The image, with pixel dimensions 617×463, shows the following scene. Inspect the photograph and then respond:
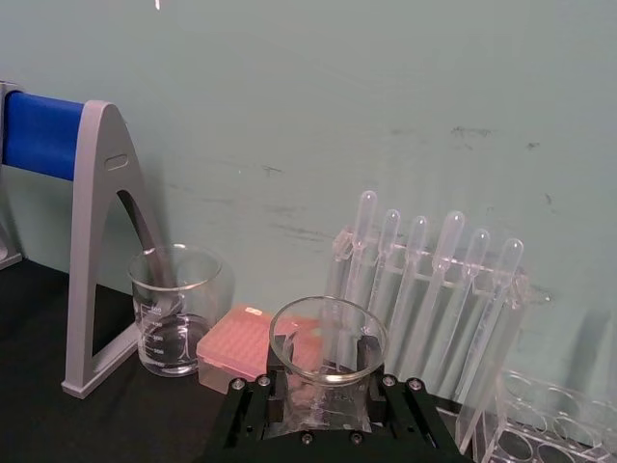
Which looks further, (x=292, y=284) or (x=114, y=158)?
(x=292, y=284)

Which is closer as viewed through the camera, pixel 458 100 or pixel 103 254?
pixel 458 100

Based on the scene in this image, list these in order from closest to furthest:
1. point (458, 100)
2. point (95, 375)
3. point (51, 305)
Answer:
point (458, 100)
point (95, 375)
point (51, 305)

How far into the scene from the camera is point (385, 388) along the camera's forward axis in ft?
0.460

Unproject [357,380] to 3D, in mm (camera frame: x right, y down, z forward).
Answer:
(19, 55, 139)

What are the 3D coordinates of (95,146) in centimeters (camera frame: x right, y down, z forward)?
(-17.8, -7.3, 31.9)

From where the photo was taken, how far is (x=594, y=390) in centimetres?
35.6

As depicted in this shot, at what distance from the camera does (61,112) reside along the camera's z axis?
0.335 meters

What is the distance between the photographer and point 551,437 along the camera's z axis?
0.324 meters

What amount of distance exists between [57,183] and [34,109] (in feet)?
0.617

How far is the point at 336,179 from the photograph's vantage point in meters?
0.368

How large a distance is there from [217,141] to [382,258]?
20.9 centimetres

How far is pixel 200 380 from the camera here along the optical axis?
401 mm

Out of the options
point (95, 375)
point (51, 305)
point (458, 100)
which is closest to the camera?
point (458, 100)

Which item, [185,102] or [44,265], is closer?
[185,102]

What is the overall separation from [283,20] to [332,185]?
0.500ft

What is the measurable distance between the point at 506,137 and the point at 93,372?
1.446ft

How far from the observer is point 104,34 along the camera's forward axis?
395 millimetres

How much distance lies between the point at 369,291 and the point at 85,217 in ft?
0.920

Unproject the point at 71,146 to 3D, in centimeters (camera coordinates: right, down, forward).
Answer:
(-20.9, -7.6, 33.6)

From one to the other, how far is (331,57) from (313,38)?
0.022m

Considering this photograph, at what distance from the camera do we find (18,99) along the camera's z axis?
1.131 ft

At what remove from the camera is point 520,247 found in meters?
0.301
